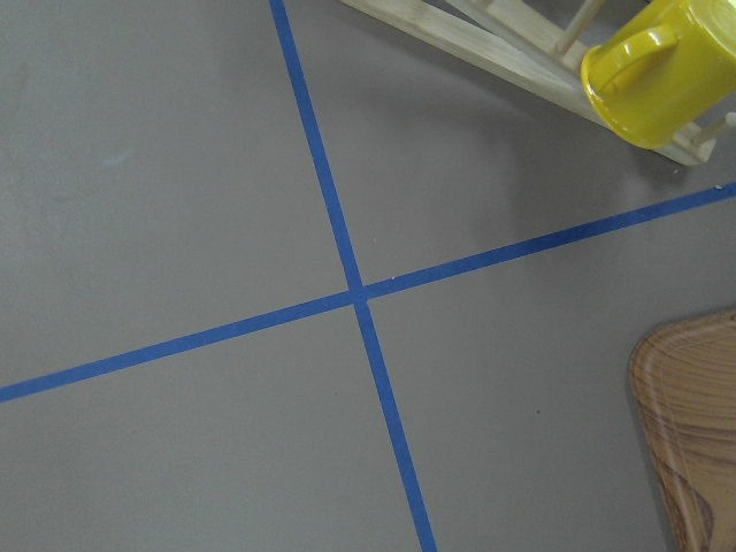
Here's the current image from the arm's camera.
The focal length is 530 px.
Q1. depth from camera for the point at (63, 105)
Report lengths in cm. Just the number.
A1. 38.8

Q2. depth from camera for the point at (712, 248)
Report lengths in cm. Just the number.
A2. 37.1

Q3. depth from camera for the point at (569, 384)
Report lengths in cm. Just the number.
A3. 36.6

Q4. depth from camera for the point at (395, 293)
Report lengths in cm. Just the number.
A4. 37.3

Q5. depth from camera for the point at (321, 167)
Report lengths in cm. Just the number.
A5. 38.1

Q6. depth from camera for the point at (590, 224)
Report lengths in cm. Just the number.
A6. 37.4

